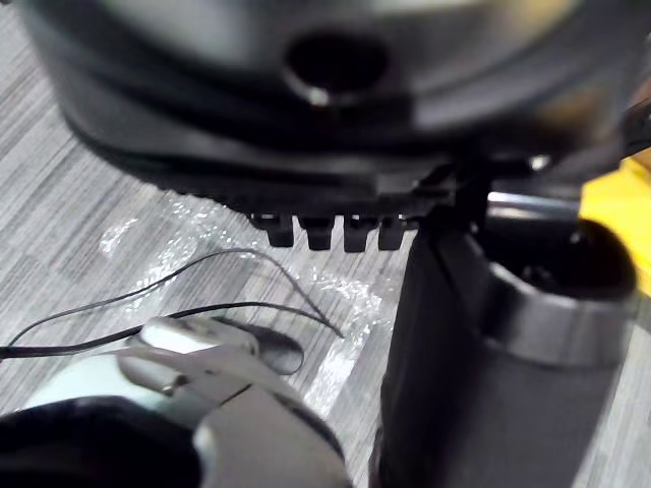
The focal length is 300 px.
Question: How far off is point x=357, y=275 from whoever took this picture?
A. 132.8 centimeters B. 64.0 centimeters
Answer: B. 64.0 centimeters

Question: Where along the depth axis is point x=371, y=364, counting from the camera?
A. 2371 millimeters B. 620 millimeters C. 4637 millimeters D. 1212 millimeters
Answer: B. 620 millimeters

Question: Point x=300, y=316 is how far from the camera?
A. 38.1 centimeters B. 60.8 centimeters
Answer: B. 60.8 centimeters

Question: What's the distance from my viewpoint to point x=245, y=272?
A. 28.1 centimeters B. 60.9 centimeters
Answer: B. 60.9 centimeters

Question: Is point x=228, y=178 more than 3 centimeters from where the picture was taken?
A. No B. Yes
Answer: B. Yes

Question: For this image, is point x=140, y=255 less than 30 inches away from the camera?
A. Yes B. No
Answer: A. Yes

